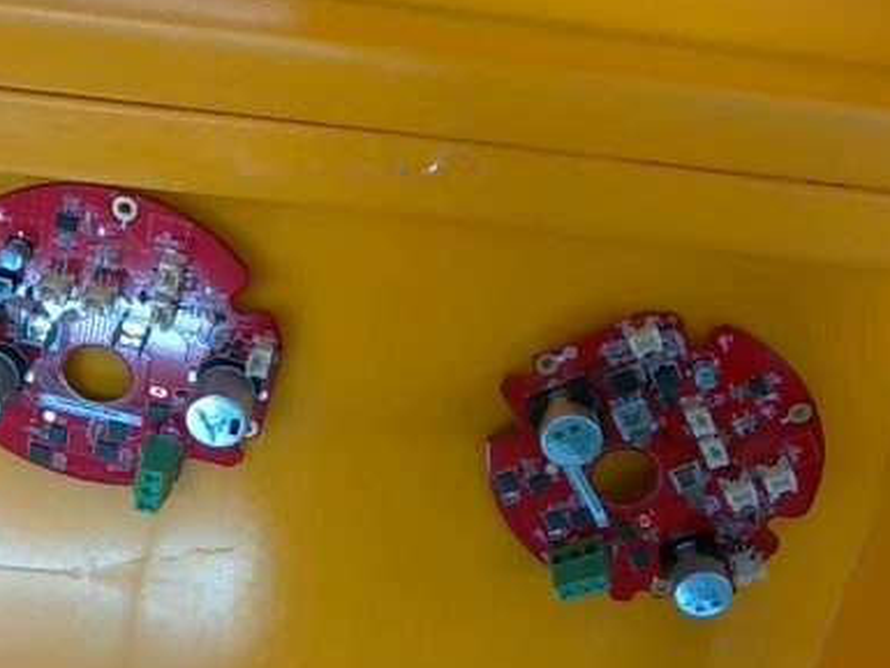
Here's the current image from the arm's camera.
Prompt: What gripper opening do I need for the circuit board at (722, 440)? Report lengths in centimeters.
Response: 9.1

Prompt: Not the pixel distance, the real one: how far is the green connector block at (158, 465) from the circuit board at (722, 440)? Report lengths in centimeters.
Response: 15.3

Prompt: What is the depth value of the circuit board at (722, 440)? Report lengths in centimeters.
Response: 24.7

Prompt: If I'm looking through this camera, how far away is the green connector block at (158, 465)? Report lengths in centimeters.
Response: 24.5

